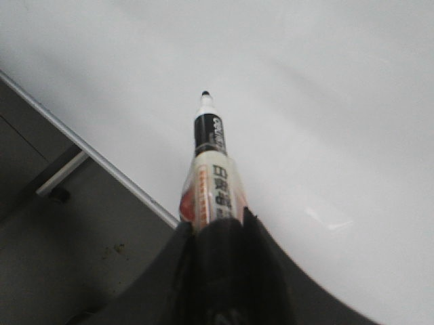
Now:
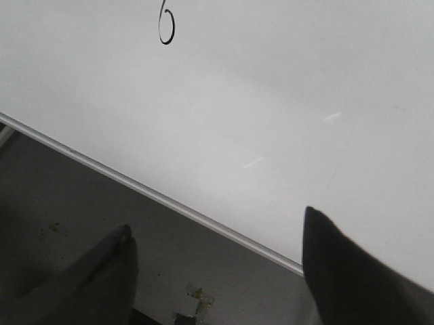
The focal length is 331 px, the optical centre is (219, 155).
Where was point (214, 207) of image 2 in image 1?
hidden
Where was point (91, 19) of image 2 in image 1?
[208, 66]
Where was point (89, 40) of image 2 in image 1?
[200, 88]
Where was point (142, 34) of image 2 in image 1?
[266, 91]
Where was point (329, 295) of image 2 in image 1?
on the gripper
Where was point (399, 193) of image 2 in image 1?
out of view
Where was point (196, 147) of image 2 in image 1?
[308, 236]
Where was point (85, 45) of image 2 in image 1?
[195, 92]
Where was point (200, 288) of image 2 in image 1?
out of view
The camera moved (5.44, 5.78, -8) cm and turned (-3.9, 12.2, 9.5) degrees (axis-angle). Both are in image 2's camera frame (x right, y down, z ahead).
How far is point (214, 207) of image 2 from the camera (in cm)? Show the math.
Same point in image 1: hidden, so can't triangulate
Depth ≈ 45.6 cm
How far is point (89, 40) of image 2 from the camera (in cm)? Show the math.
Same point in image 1: (200, 88)
Lens distortion: small
Corrected for the turn = (200, 88) rotated by (3.9, -12.2, -9.5) degrees = (113, 71)
Disparity in y = 71 - 40 = 31 px
Pixels from centre = 71 - 155 = -84 px
Depth = (focal length · move down - pixels from centre · move ahead) / disparity = (331 · 5.78 - (-84) · (-8)) / 31 = (1913.18 - 672) / 31 = 1241.18 / 31 = 40.0 cm
